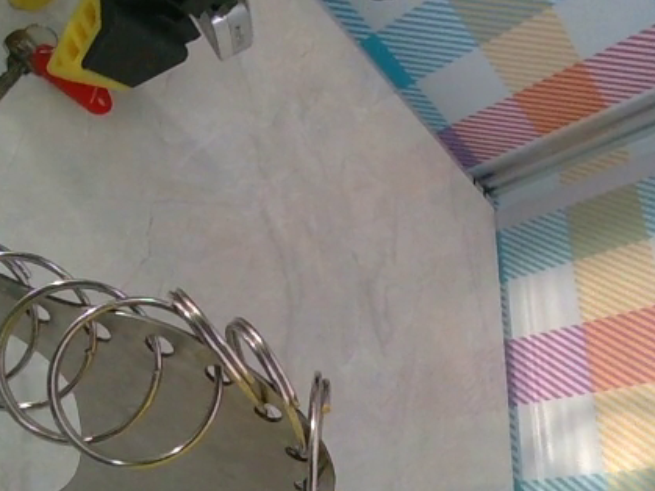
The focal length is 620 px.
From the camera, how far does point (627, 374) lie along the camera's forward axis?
652 millimetres

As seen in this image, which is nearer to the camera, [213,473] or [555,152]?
[213,473]

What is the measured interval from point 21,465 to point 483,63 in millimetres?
688

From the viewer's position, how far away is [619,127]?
0.811 metres

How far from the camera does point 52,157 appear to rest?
0.318 metres

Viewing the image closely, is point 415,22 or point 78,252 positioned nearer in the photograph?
point 78,252

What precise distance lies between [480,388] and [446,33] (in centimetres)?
40.9

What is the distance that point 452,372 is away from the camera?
594 mm

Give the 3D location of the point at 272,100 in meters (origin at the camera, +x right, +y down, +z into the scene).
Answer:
(-0.044, -0.114, 0.500)

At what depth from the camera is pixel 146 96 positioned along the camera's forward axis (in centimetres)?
38.9

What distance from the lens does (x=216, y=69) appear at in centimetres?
45.5

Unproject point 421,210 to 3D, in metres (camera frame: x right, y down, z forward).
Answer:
(0.098, -0.036, 0.655)

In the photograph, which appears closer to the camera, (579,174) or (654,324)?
(654,324)

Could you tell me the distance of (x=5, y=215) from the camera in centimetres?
28.6

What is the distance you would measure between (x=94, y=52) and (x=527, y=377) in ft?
1.973

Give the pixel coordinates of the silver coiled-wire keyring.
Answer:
(199, 438)

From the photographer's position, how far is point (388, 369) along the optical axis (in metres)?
0.504

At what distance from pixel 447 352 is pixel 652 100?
440mm
